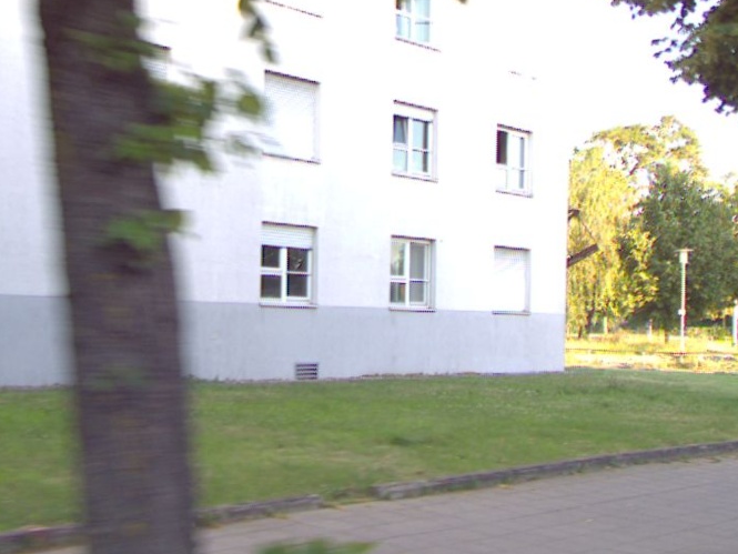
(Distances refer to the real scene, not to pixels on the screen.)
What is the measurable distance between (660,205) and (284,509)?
5736cm

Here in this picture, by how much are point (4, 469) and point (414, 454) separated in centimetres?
398

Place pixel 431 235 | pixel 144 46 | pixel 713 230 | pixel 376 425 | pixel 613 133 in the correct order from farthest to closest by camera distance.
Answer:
pixel 613 133 > pixel 713 230 > pixel 431 235 > pixel 376 425 > pixel 144 46

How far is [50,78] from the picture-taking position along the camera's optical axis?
2.53 meters

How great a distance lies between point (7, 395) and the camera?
13.7 m

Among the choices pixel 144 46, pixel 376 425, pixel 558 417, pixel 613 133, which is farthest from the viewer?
pixel 613 133

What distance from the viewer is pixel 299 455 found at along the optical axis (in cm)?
978

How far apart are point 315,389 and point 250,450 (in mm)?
7540

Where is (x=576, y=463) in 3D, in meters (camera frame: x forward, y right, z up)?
(10.59, 1.88, -1.67)

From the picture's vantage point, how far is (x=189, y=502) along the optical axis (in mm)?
7460

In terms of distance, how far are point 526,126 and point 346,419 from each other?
1561cm

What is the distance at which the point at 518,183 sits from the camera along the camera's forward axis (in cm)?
2695

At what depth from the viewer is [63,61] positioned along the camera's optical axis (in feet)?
8.21

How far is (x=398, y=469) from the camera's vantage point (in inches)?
371

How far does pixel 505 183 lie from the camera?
26461 mm

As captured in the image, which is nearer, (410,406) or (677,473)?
(677,473)

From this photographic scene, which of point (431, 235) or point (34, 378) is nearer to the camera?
point (34, 378)

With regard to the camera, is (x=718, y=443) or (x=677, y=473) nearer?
(x=677, y=473)

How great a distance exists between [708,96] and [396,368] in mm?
13607

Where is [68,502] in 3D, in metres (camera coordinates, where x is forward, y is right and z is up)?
(7.04, -1.99, -1.44)

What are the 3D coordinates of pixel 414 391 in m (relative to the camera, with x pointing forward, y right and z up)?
(18.00, 0.68, -1.77)

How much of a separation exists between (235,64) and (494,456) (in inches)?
326

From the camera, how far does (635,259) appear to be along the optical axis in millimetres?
64431
